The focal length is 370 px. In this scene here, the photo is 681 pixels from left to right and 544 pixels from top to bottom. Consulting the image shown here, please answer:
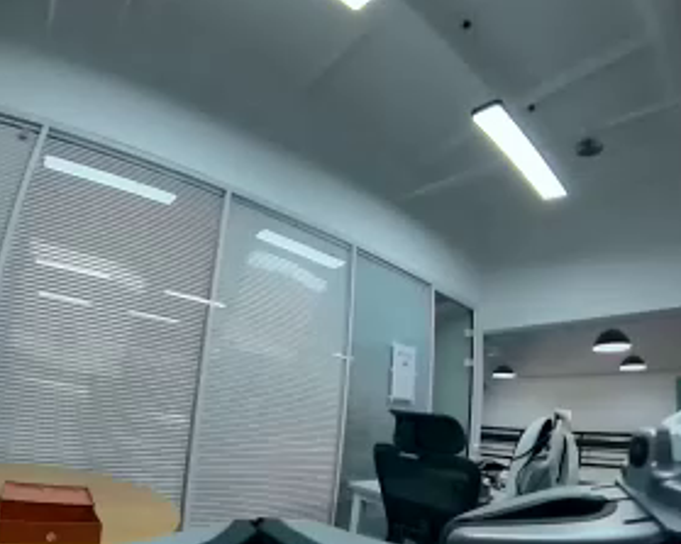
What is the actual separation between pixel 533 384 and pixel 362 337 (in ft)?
12.720

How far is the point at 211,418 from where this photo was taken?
183.3 centimetres

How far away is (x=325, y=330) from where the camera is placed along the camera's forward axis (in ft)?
8.476

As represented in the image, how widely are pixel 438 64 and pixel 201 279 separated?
2.378m

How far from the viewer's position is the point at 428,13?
244.7 centimetres

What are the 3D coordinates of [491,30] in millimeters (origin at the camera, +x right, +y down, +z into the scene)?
(1141, -1775, 2536)

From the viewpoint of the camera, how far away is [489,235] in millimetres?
4654

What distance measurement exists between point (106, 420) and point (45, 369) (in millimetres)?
390

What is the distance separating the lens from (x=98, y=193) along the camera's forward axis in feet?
5.574

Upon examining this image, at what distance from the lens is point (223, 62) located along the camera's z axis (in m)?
2.497

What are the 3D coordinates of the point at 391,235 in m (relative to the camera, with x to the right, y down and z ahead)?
(0.463, -0.333, 3.408)

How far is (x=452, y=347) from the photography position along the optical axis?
12.765ft

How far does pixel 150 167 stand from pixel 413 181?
2.643m

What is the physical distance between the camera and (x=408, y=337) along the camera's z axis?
128.23 inches

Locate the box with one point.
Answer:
(50,515)

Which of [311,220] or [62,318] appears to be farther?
[311,220]

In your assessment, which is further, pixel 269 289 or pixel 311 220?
pixel 311 220

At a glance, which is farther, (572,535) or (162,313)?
(162,313)
